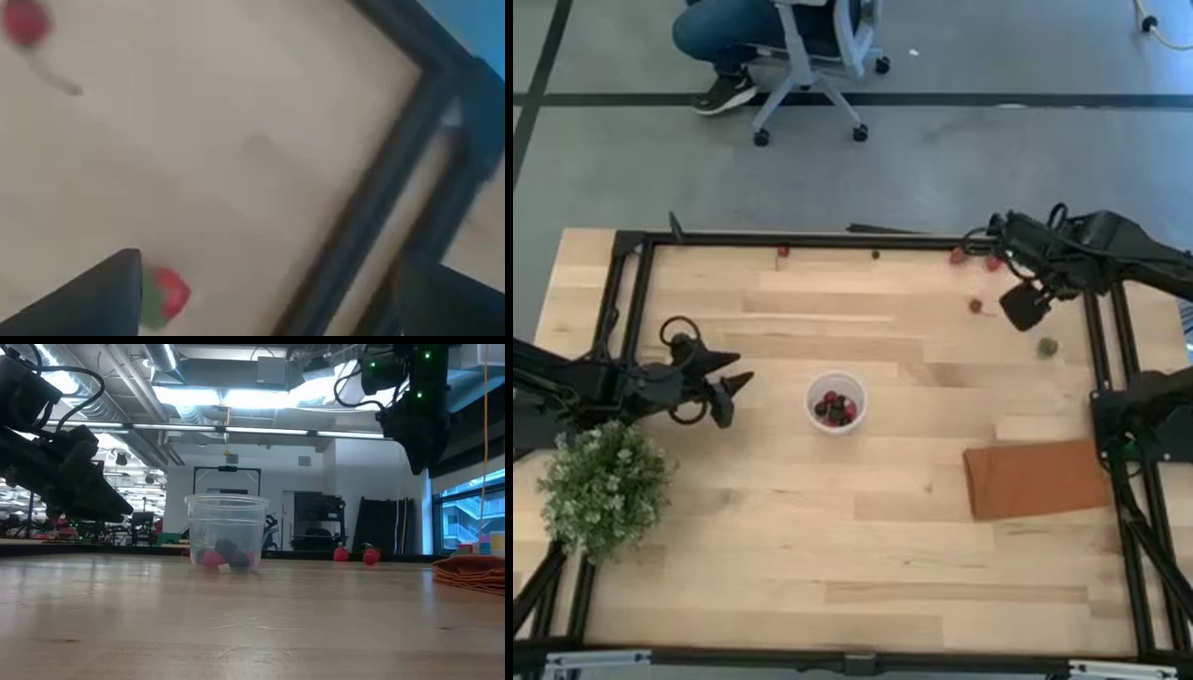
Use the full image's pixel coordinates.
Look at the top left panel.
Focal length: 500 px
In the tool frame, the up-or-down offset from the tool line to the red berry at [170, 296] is 9 centimeters down.
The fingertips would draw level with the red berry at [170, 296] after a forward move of 14 centimeters.
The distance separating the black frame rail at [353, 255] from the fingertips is 20 centimeters.
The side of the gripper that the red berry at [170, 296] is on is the left.
